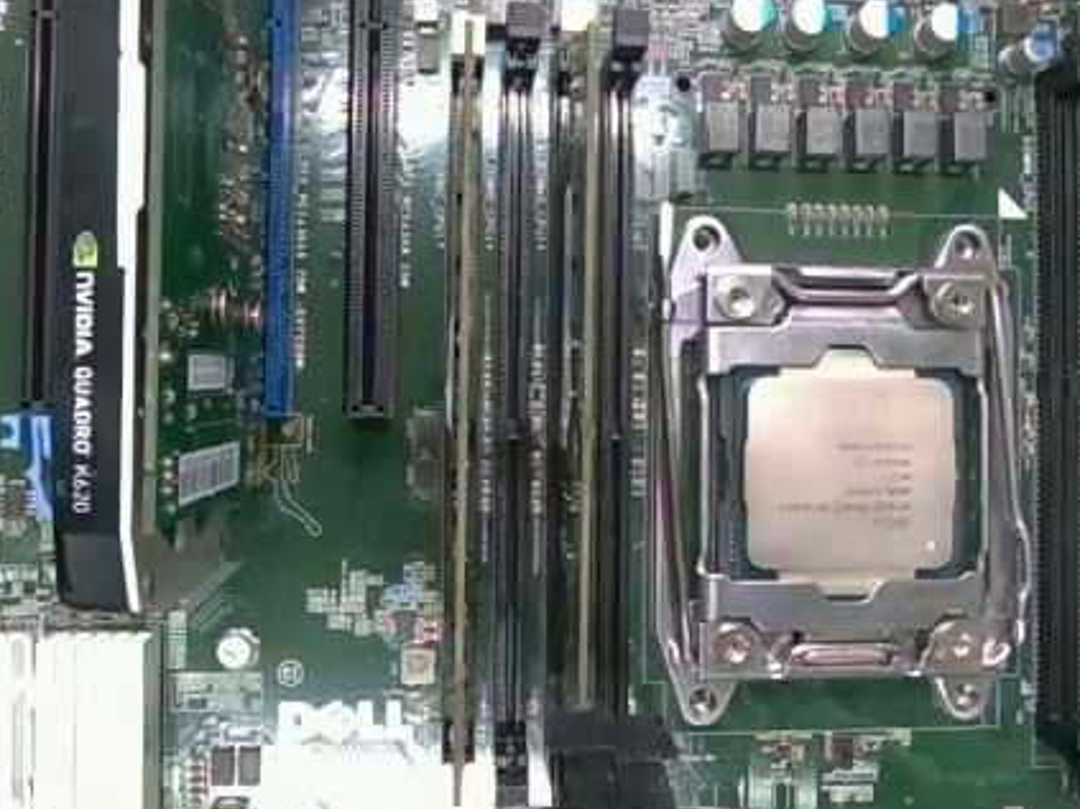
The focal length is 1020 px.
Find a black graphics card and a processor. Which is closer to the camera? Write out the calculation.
Black graphics card: at (95, 256), depth: about 13.1 cm
Processor: at (846, 468), depth: about 20.2 cm
Depths: 13.1 < 20.2
Answer: black graphics card
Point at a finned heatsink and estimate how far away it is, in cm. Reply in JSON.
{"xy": [21, 738], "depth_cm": 18.6}
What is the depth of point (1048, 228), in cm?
21.3
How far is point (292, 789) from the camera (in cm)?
19.9
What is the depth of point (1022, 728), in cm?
21.1
